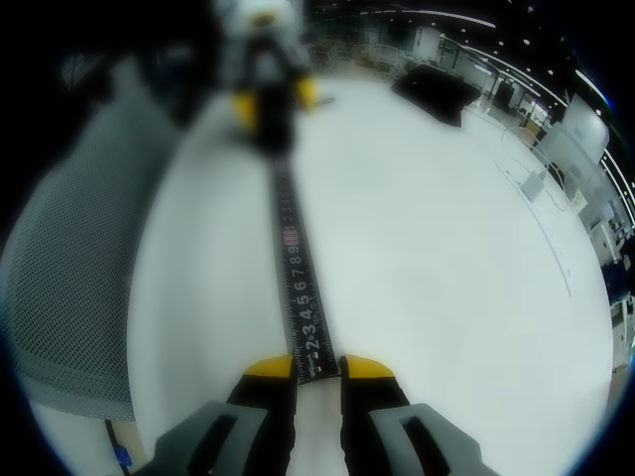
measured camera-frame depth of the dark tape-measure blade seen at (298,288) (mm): 140
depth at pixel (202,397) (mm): 105
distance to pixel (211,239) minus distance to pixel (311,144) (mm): -75
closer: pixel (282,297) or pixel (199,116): pixel (282,297)
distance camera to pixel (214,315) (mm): 136
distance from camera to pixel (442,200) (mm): 204
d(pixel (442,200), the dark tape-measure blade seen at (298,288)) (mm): 186
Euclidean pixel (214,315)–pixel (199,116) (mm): 430
